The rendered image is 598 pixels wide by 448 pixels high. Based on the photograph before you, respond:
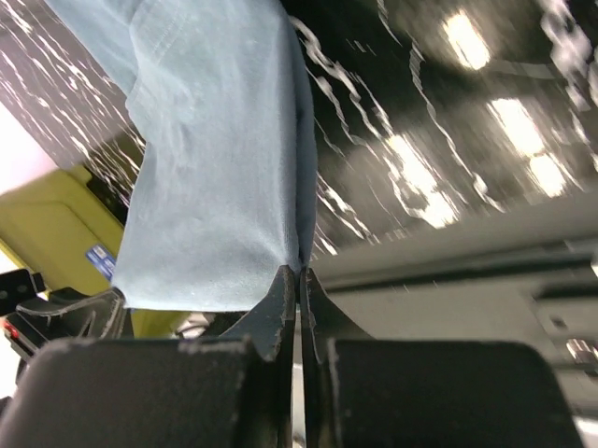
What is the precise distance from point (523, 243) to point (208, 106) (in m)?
0.210

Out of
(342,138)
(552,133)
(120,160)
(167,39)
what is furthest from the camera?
(120,160)

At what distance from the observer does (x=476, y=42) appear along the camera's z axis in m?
0.143

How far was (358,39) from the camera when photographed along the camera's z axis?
17.3 cm

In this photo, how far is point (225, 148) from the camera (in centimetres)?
24.1

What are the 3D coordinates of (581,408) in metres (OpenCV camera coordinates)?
(0.171, 0.111, 0.223)

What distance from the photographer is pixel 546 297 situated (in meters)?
0.188

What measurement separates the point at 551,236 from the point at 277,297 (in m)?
0.143

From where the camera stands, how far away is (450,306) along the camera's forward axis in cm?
24.7

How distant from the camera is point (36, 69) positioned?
0.477 meters

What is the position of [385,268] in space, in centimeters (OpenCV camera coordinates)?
(6.1, 3.0, 27.1)

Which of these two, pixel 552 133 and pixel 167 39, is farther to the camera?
pixel 167 39

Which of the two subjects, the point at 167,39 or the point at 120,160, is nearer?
the point at 167,39

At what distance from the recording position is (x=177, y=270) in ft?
0.865

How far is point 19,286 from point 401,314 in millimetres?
379

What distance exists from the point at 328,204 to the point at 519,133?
136 millimetres

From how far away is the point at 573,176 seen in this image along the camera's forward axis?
0.151 m
